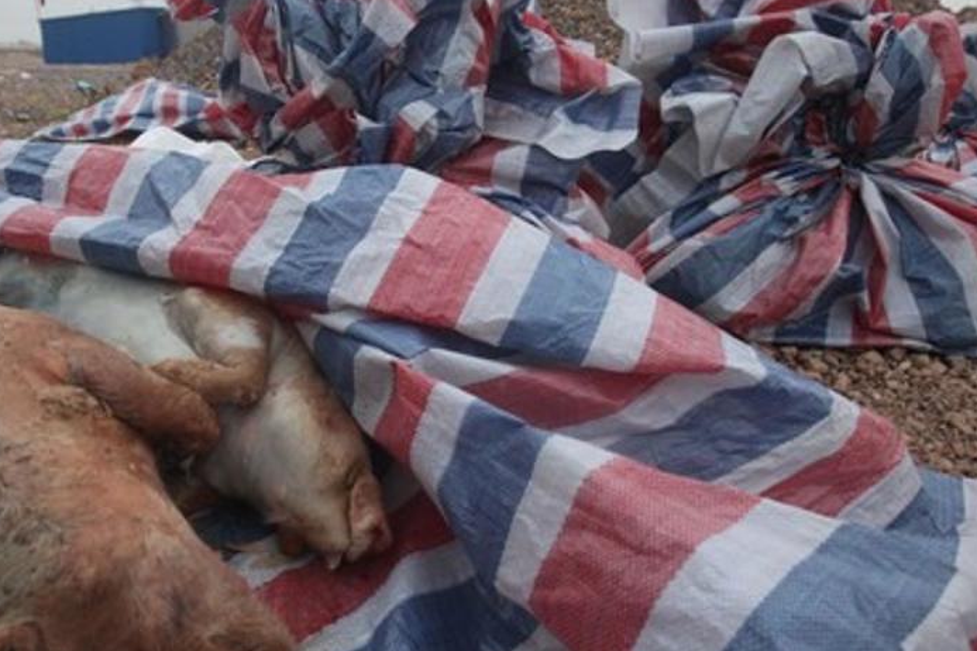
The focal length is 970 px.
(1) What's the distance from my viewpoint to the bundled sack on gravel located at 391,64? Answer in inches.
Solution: 82.6 in
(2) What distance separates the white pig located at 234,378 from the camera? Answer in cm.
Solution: 141.5 cm
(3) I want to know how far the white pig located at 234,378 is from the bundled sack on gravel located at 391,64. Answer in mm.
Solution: 968 mm
